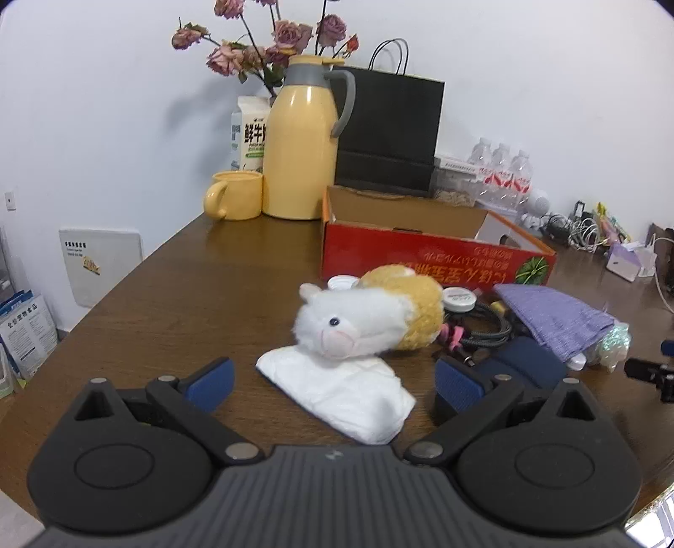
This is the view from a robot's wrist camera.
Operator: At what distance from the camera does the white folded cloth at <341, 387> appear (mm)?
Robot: 211 millimetres
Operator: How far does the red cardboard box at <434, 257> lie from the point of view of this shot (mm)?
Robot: 358 millimetres
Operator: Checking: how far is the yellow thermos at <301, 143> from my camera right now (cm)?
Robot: 50.9 centimetres
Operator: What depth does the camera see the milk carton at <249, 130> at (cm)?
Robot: 56.7 centimetres
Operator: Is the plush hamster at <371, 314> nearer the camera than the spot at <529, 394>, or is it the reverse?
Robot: The spot at <529, 394>
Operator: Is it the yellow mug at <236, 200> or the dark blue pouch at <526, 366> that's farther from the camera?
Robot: The yellow mug
